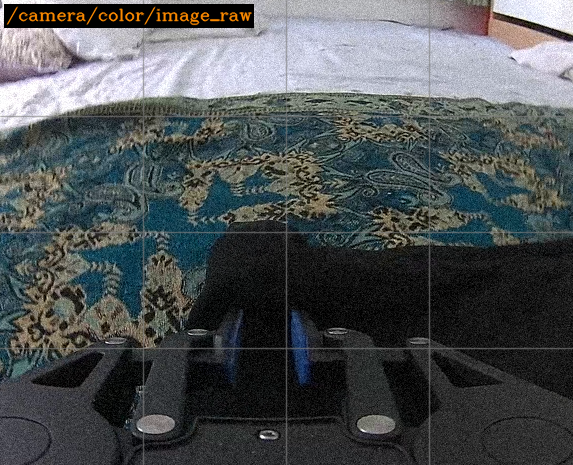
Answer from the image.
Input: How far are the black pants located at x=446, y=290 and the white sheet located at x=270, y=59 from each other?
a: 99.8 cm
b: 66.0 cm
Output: b
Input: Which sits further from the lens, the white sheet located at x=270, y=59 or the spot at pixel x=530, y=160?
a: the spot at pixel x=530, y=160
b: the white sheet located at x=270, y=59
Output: b
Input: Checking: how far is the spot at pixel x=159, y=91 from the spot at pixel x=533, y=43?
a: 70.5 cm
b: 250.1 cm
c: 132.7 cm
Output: c
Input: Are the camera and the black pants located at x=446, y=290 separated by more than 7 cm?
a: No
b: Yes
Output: b
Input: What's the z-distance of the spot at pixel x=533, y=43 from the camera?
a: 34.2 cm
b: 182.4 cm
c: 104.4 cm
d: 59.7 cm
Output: c
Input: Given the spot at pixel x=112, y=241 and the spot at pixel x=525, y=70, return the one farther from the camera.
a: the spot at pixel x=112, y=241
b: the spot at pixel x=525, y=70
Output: b
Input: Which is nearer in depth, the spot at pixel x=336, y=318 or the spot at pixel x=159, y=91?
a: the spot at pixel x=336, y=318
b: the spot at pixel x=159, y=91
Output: a
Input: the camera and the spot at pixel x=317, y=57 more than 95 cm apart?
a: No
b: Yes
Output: a
